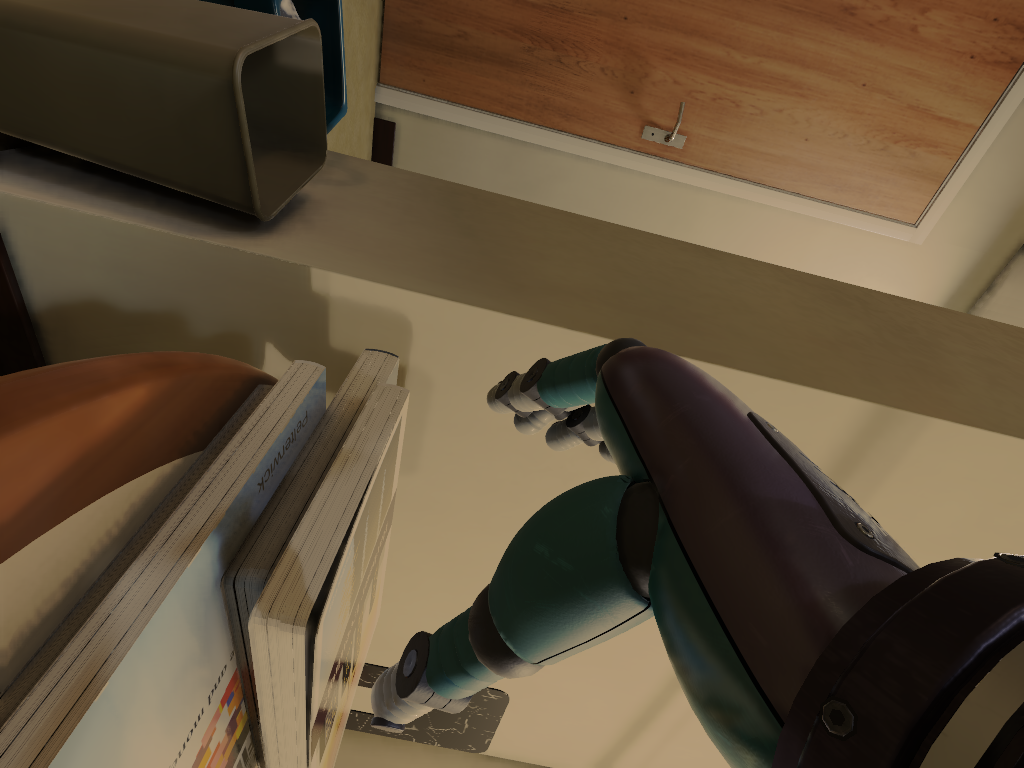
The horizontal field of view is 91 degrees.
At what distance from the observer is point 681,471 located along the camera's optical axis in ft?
0.303

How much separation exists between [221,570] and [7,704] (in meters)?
0.071

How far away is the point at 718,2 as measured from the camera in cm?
154.1

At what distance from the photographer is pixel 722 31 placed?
157.9 cm

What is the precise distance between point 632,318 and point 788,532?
52.2 cm

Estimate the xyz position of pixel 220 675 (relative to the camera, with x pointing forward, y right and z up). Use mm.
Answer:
(242, -140, -140)

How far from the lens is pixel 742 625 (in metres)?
0.070

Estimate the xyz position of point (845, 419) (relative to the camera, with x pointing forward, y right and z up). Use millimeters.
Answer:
(556, 368, -39)

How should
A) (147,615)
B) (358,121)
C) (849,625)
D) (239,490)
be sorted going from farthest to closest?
(358,121) → (239,490) → (147,615) → (849,625)

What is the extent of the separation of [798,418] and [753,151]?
1556 millimetres

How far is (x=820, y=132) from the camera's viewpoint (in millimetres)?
1707

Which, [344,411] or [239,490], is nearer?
[239,490]

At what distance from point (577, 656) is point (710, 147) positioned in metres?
1.676

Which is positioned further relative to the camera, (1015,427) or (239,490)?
(1015,427)

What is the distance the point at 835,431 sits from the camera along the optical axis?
566 millimetres

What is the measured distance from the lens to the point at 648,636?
812 millimetres

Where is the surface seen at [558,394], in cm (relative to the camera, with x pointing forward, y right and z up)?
(16.8, 1.5, -0.4)

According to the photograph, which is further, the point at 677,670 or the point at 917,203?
the point at 917,203

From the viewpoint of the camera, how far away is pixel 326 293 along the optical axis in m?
0.523

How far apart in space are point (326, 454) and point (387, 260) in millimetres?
329

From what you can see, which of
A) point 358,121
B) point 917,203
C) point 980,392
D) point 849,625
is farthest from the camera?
point 917,203

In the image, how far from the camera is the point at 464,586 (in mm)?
778

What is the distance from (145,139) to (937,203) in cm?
230.6
